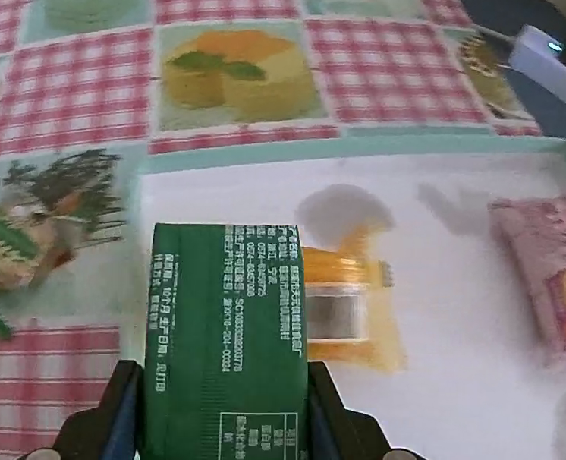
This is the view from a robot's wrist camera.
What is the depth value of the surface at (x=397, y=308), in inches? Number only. 9.4
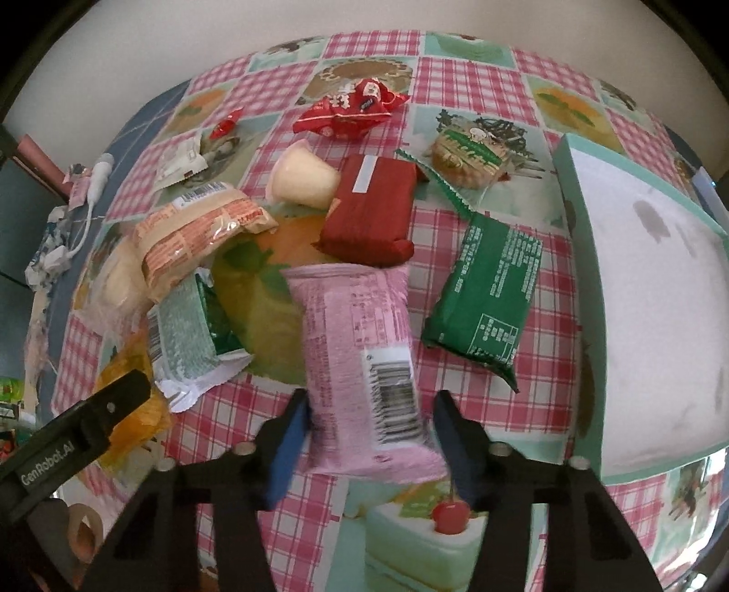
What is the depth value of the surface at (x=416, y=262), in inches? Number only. 6.1
